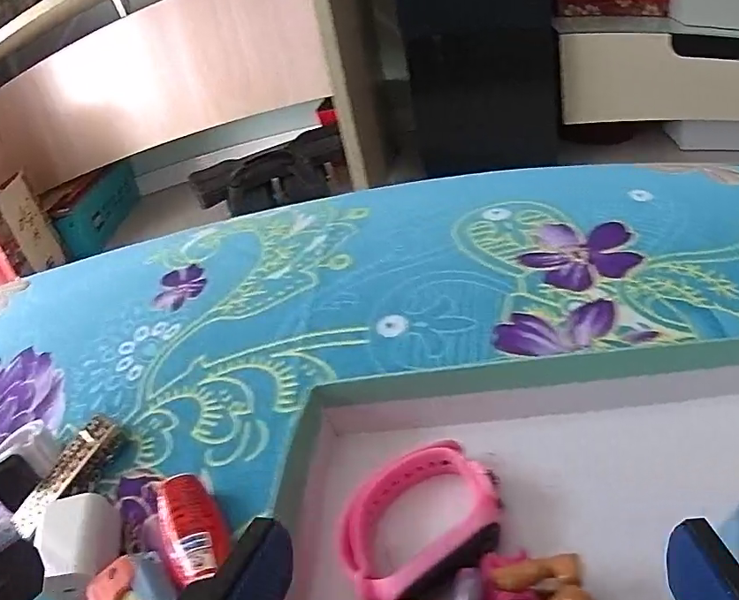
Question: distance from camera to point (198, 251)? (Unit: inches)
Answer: About 14.7 inches

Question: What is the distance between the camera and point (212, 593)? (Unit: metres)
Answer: About 0.082 metres

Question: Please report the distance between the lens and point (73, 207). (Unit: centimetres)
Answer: About 141.9 centimetres

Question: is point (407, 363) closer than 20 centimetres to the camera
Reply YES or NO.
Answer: NO

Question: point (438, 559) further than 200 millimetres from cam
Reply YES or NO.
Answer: NO

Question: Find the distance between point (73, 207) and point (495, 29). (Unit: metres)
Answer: About 1.217 metres

